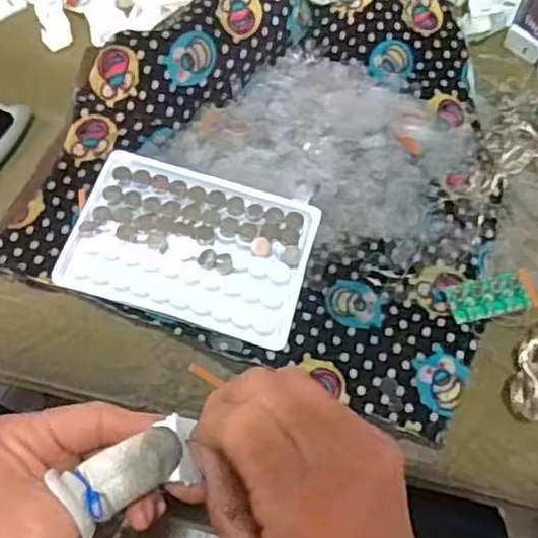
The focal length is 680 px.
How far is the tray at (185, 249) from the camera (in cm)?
38.6
